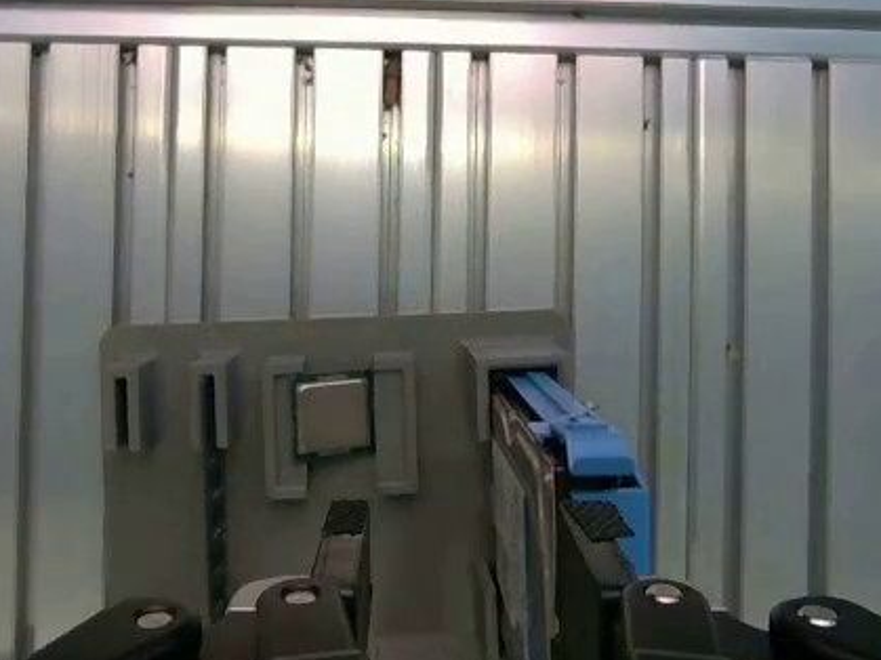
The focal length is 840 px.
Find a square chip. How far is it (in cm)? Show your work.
Position in the image: (333, 415)
Opposite edges: (333, 379), (333, 455)
Apparent size = 455 - 379 = 76 px
Real size ≈ 3.2 cm
Depth = focal length · real size / apparent size = 840 · 3.2 / 76 = 35.4 cm
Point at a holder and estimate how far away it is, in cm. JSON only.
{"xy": [333, 354], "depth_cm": 36.6}
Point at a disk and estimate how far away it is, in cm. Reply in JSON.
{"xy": [549, 473], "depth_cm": 22.4}
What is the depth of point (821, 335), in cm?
38.6
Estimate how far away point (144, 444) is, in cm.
34.8
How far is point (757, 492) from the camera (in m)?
0.379
